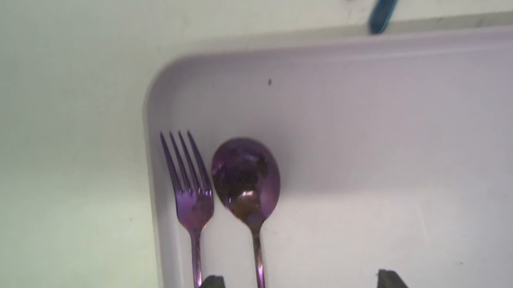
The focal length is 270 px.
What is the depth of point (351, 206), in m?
0.162
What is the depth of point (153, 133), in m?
0.162
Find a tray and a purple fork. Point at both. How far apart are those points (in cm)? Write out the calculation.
Tray: at (466, 151), depth ≈ 15.7 cm
Purple fork: at (194, 198), depth ≈ 15.5 cm
Difference in the image plane ≈ 16.2 cm
Depth difference = 15.7 - 15.5 = 0.2 cm
Total distance = sqrt(difference in the image plane^2 + depth difference^2) = sqrt(16.2^2 + 0.2^2) = 16.2 cm
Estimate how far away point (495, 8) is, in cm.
15.6
